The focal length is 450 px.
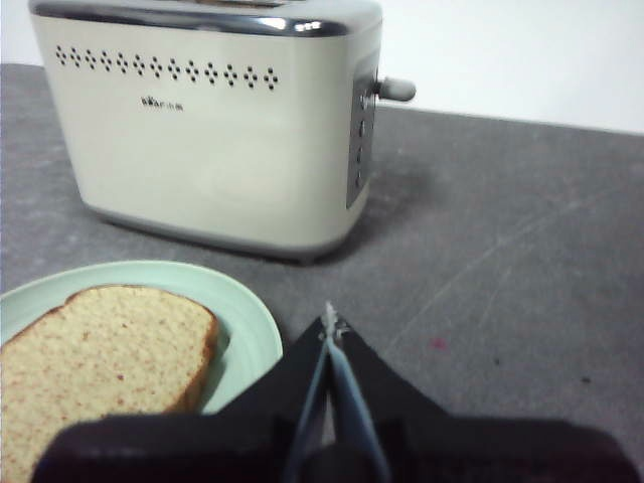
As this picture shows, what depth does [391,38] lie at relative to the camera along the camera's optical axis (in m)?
0.689

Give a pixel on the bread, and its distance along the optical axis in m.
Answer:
(92, 352), 0.253 m

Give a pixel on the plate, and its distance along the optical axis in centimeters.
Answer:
[254, 335], 28.2 centimeters

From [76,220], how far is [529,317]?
38.7 centimetres

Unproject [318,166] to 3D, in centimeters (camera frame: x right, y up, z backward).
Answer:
(-0.8, 5.1, -31.6)

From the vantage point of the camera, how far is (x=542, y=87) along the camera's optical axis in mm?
667

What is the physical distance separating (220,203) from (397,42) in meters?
0.479

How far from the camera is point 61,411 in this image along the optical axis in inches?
8.70

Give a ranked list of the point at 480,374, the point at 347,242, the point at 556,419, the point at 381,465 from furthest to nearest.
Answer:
the point at 347,242 > the point at 480,374 > the point at 556,419 > the point at 381,465

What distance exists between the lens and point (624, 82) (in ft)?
2.080

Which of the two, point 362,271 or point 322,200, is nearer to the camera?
point 322,200

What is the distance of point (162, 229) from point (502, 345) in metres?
0.275

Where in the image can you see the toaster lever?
[394, 90]

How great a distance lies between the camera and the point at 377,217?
1.430 feet

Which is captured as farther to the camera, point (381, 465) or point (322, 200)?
point (322, 200)

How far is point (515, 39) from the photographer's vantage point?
64.5 cm

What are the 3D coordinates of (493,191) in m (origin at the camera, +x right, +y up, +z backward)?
(0.177, 0.052, -0.492)

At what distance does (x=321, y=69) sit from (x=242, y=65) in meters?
0.049

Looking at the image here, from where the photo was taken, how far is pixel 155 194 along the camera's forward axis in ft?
1.169

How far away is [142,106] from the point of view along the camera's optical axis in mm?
316
